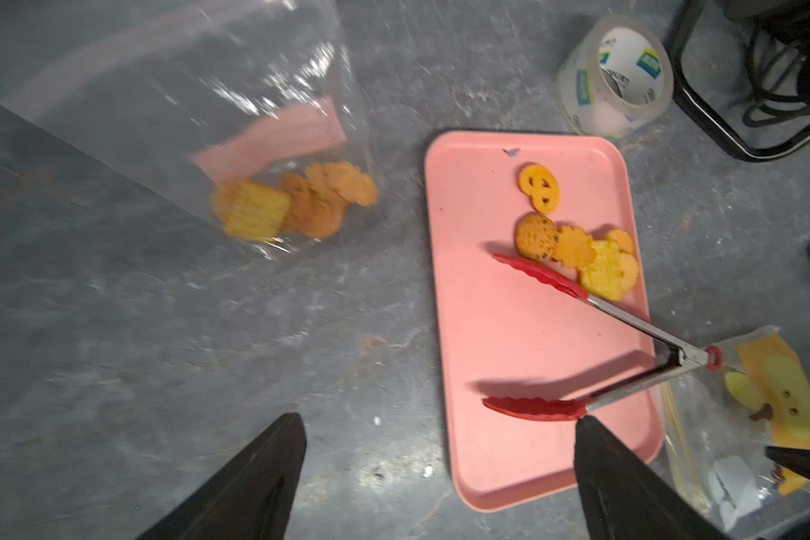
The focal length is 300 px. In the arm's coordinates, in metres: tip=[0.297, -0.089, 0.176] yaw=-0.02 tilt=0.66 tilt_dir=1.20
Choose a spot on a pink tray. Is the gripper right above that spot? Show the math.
Pink tray: at (526, 344)
Spot straight below the gripper: (384, 356)
Error right in the picture ≈ 0.131 m
Error up in the picture ≈ 0.006 m
Picture right, in the arm's axes = (cos(yaw), sin(yaw)) = (cos(-0.02), sin(-0.02)) = (1.000, -0.020)
Picture up, in the arm's axes = (-sin(yaw), cos(yaw)) = (0.020, 1.000)
Move = error right × picture right + error up × picture up = 0.131 × (1.000, -0.020) + 0.006 × (0.020, 1.000) = (0.131, 0.003) m
Goal = tip + move = (0.297, -0.089) + (0.131, 0.003) = (0.428, -0.086) m
Length of the move = √(0.131² + 0.003²) = 0.131 m
Lined up (within 0.02 m)? 0.131 ≥ 0.02, so no
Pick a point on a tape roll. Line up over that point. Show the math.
Tape roll: at (616, 60)
Spot straight below the gripper: (384, 356)
Error right in the picture ≈ 0.245 m
Error up in the picture ≈ 0.287 m
Picture right, in the arm's axes = (cos(yaw), sin(yaw)) = (cos(-0.02), sin(-0.02)) = (1.000, -0.020)
Picture up, in the arm's axes = (-sin(yaw), cos(yaw)) = (0.020, 1.000)
Move = error right × picture right + error up × picture up = 0.245 × (1.000, -0.020) + 0.287 × (0.020, 1.000) = (0.251, 0.282) m
Goal = tip + move = (0.297, -0.089) + (0.251, 0.282) = (0.548, 0.193) m
Length of the move = √(0.251² + 0.282²) = 0.378 m
Lined up before the move (within 0.02 m)? 0.378 ≥ 0.02, so no
